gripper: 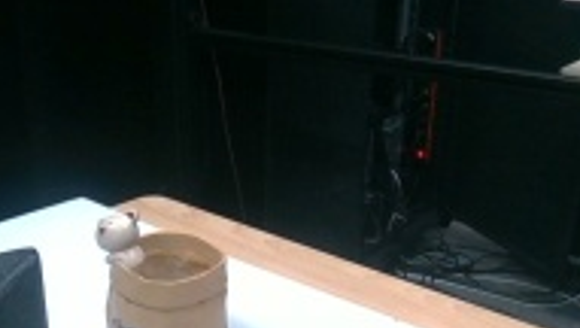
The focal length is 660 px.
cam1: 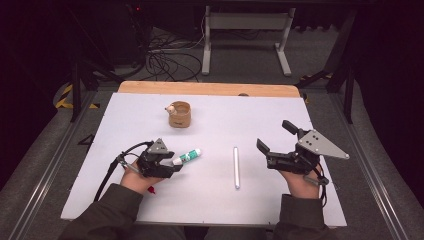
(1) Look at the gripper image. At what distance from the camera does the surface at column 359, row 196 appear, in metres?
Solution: 1.70
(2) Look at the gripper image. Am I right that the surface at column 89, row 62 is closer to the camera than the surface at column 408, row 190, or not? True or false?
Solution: true
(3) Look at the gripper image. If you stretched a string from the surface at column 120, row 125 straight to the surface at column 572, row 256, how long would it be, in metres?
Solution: 1.27
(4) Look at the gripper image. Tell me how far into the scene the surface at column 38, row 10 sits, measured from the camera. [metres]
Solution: 1.38
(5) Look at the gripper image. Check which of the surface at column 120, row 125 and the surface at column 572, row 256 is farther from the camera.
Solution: surface at column 572, row 256
